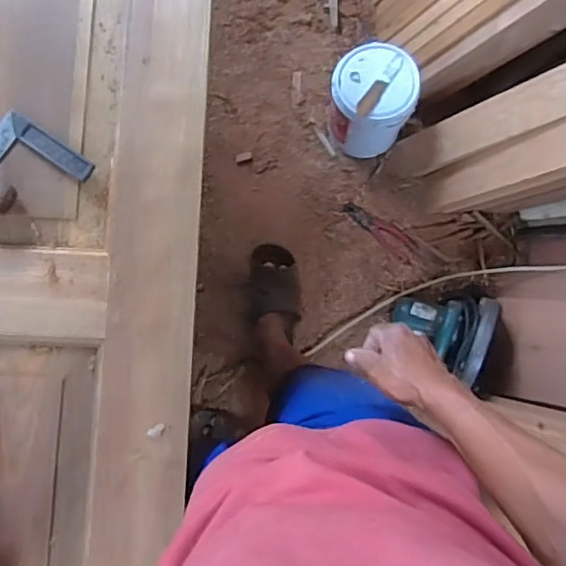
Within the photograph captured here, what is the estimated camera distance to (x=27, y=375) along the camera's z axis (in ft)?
2.16

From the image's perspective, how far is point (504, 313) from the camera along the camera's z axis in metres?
1.40

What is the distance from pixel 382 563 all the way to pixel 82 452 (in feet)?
1.48

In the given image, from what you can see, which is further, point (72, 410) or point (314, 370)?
point (314, 370)

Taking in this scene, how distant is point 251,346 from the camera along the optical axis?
1365mm

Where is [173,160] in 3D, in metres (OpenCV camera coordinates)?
(-0.138, -0.149, 0.706)

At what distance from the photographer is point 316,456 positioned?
47.8 centimetres

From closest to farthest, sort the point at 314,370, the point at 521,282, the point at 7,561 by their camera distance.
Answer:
the point at 7,561 → the point at 314,370 → the point at 521,282

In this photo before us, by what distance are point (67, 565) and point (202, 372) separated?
739 mm

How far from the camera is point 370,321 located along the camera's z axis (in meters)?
1.39

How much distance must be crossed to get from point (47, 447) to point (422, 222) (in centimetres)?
105.0

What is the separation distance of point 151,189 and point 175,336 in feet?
0.60

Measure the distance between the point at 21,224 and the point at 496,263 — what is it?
116.7cm

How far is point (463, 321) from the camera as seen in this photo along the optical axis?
50.62 inches

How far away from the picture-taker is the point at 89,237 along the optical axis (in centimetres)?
69.6

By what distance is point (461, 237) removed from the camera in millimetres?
1482

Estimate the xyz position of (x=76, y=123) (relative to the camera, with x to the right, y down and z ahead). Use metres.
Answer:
(-0.261, -0.198, 0.710)

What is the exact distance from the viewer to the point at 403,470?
0.47 m

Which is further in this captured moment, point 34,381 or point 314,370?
point 314,370

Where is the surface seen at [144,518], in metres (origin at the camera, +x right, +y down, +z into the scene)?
(-0.159, 0.269, 0.638)

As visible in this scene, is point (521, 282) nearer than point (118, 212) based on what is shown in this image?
No

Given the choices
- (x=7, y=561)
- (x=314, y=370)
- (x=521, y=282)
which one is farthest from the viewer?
(x=521, y=282)

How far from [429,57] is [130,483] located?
3.719 feet
